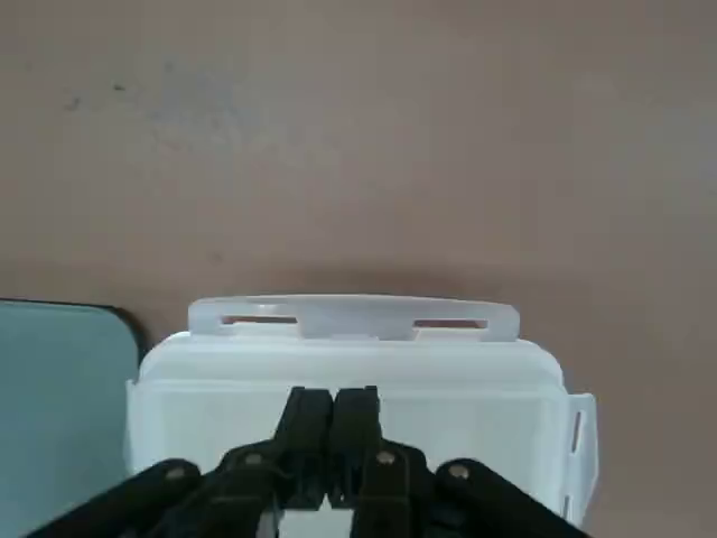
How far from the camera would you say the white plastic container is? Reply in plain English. Along the camera's viewing axis, the white plastic container is 20.2 cm out.
